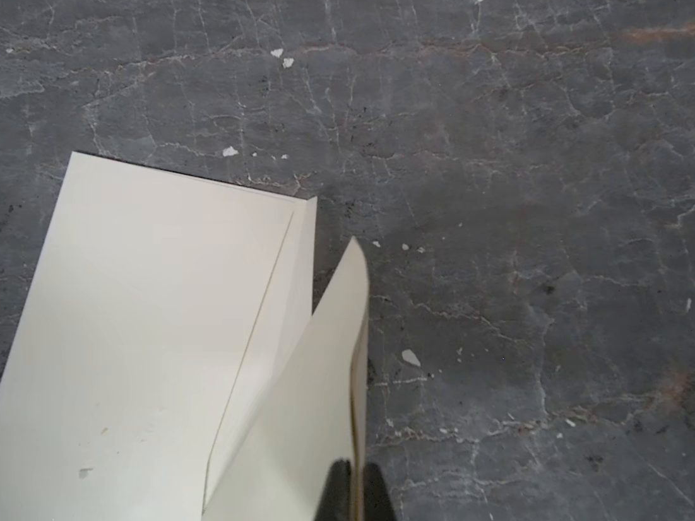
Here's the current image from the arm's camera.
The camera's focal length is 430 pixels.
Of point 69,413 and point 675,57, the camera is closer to point 69,413.
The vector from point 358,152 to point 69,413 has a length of 0.16 m.
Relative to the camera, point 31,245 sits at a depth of 0.19 m.
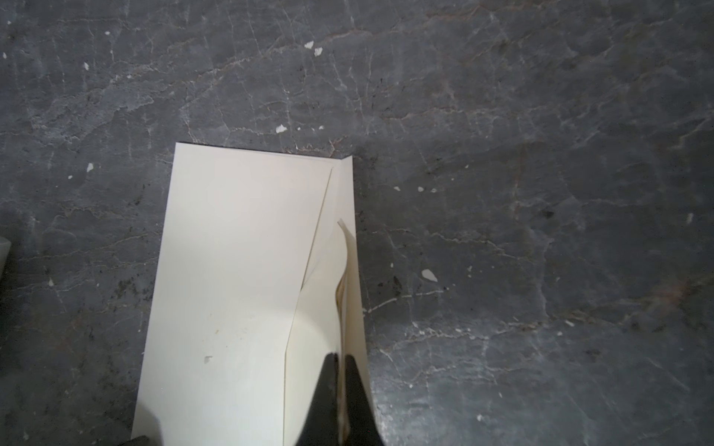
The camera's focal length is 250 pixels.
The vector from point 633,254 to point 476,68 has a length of 0.13 m.
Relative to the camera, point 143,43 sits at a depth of 0.17 m.
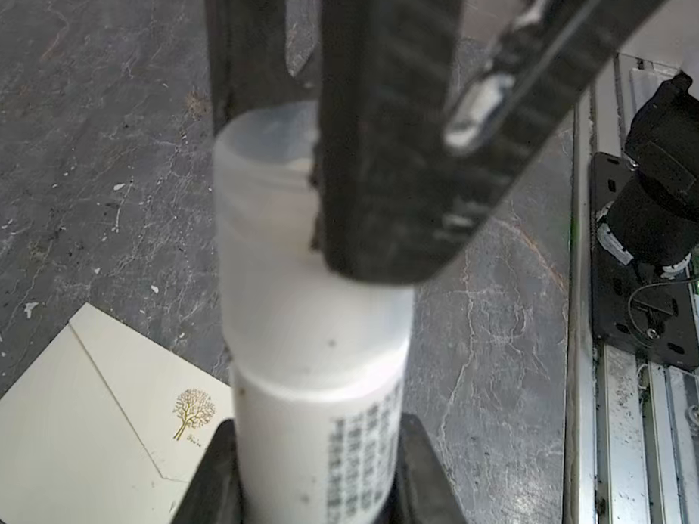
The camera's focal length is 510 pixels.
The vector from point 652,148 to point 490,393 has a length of 0.19 m.
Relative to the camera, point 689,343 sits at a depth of 0.39 m.
